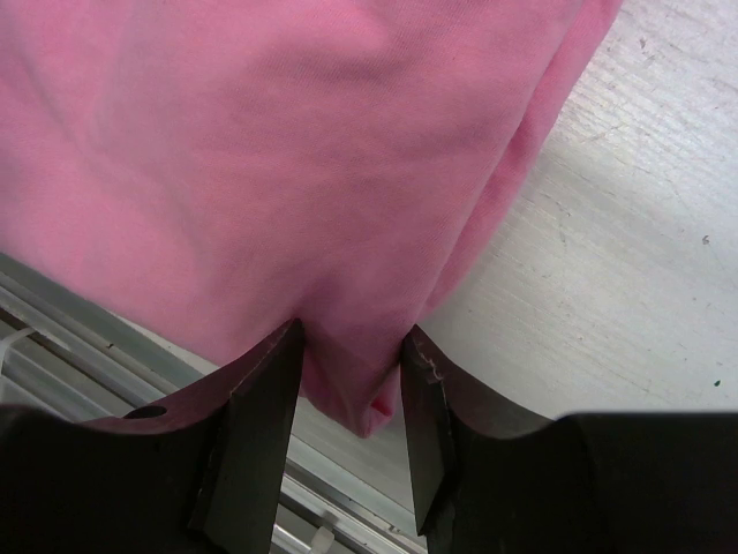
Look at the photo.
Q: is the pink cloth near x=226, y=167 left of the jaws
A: Yes
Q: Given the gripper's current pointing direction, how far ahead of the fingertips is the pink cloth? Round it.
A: Approx. 1 in.
